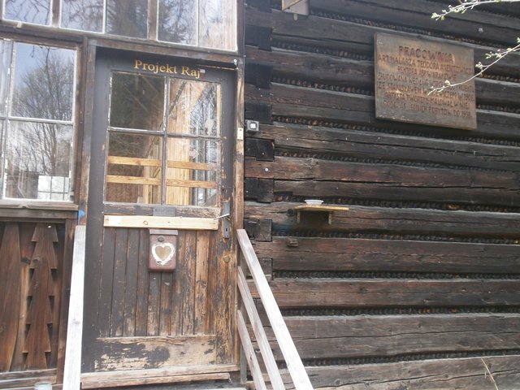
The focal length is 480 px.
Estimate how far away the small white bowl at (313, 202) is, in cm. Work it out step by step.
Endpoints: (304, 202), (323, 202)
Physical size ≈ 12.5 cm
Size in the image = 323 - 304 = 19 px
Depth = focal length × physical size / size in the image = 480 × 12.5 / 19 = 315.8 cm
